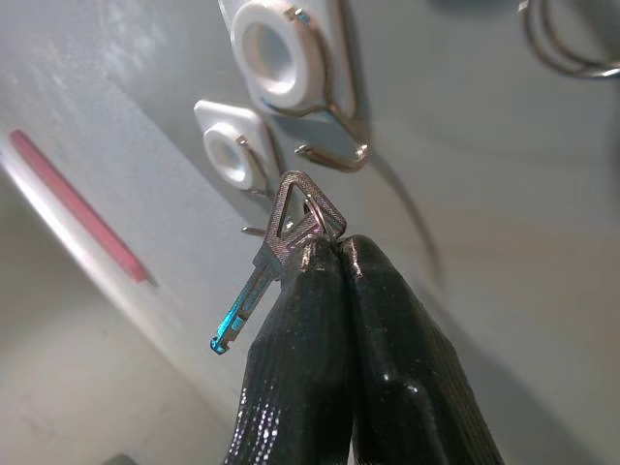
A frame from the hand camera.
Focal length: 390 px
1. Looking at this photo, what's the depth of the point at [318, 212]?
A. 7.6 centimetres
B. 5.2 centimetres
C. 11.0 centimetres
C. 11.0 centimetres
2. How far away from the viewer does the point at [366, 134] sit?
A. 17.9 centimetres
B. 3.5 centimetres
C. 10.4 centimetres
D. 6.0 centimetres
C. 10.4 centimetres
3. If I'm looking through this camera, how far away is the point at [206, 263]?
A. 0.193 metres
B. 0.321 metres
B. 0.321 metres
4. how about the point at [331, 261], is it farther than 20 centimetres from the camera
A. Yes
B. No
B. No
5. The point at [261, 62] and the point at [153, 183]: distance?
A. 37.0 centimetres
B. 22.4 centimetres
B. 22.4 centimetres
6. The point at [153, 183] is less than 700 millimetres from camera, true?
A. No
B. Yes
B. Yes
